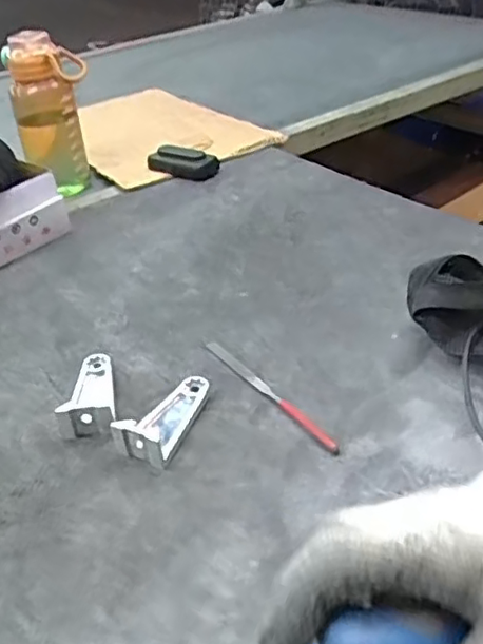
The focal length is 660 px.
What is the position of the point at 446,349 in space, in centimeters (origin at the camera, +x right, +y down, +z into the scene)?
(17.7, 2.3, 58.0)

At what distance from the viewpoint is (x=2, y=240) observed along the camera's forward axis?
76.8cm

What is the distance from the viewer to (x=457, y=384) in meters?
0.564

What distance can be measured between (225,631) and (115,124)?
0.978 meters

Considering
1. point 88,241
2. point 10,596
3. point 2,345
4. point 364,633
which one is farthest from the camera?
point 88,241

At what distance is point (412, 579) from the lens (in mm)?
270

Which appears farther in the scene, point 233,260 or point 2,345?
point 233,260

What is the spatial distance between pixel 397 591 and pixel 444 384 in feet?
1.031

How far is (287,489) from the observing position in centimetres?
48.8

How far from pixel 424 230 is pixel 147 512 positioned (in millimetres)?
491

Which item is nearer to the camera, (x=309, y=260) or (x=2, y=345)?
(x=2, y=345)

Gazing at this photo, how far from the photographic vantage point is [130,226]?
0.860m

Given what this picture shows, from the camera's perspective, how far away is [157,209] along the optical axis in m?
0.901

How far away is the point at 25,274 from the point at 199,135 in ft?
1.507

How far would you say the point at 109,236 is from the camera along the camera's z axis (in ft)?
2.734

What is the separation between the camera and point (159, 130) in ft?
3.793

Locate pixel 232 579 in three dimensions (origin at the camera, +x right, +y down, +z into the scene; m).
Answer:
(-0.006, 0.163, 0.431)

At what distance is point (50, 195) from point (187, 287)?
22.3cm

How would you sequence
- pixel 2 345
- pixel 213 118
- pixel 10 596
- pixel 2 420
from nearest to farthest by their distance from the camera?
pixel 10 596 → pixel 2 420 → pixel 2 345 → pixel 213 118

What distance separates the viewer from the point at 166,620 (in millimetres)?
413

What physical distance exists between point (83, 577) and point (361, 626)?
0.226 meters

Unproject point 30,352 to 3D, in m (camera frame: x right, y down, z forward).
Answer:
(-0.207, 0.030, 0.647)

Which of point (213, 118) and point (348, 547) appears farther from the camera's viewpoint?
point (213, 118)
